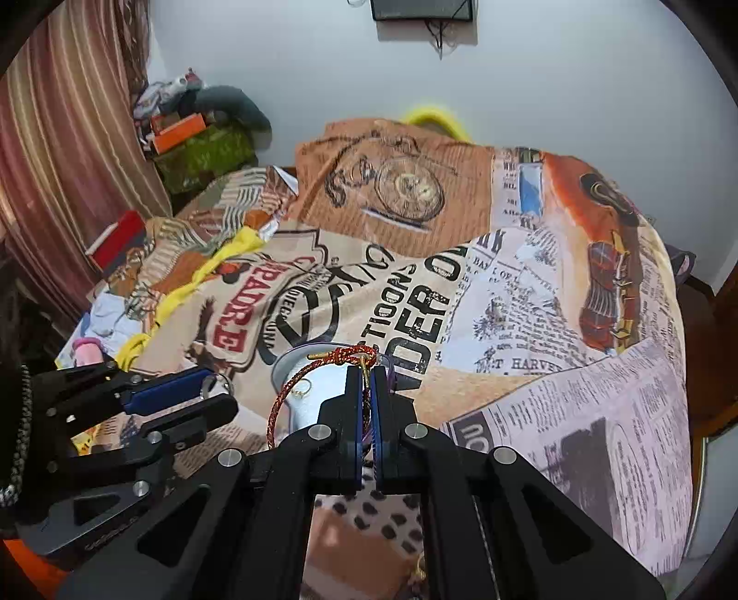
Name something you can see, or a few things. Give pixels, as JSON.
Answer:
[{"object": "red-gold cord bracelet", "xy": [295, 383]}]

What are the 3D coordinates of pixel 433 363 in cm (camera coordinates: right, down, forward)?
(6.5, 5.2, 24.2)

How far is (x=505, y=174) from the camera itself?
51.3 centimetres

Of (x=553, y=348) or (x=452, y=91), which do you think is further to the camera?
(x=452, y=91)

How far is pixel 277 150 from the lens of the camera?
56.60 inches

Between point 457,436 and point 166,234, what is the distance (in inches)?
37.01

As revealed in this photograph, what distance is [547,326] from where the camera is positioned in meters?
0.24

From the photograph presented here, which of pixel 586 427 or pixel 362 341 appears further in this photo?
pixel 362 341

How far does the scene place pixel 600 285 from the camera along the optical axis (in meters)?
0.28

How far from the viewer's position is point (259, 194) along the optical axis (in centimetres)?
84.9

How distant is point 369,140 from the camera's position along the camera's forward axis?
46.6cm

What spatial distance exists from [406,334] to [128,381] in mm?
226

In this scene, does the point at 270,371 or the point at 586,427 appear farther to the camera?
the point at 270,371

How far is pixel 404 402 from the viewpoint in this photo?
0.09 meters

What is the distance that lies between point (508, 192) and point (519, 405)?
1.534ft

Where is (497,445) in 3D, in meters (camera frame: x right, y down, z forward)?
(0.092, 0.092, 0.156)

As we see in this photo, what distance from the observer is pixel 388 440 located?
7.8 centimetres

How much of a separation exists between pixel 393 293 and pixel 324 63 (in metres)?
1.30
